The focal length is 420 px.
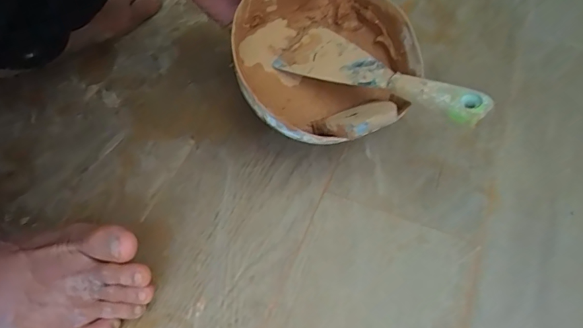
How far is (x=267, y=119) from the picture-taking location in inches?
15.07

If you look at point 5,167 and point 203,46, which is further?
point 203,46

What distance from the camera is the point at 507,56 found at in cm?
47.9

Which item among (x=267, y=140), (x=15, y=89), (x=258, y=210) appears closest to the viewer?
(x=258, y=210)

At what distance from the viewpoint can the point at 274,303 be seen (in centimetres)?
35.7

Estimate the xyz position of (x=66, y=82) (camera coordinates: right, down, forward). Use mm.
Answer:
(-271, -99, 512)

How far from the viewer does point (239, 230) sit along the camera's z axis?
39.8cm

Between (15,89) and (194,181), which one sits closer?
(194,181)

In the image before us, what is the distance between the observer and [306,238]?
0.39 m

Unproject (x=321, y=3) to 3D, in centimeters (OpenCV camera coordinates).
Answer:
(3.2, -17.0, 44.8)

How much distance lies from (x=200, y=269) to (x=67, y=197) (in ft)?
0.53

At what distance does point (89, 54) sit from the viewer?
53.6 centimetres

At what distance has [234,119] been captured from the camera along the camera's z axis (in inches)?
18.98

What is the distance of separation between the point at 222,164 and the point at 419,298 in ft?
0.75

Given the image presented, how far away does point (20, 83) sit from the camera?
0.52m

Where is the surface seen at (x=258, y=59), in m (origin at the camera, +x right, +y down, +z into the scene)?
(-0.033, -0.105, 0.427)

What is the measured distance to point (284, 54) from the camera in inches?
17.06

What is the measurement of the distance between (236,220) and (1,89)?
0.35 metres

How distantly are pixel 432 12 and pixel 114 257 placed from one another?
1.565 ft

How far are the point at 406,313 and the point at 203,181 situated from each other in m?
0.23

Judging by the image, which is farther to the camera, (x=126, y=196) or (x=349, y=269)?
(x=126, y=196)

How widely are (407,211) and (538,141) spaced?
0.507 ft

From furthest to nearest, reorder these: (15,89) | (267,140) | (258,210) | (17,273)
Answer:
1. (15,89)
2. (267,140)
3. (258,210)
4. (17,273)
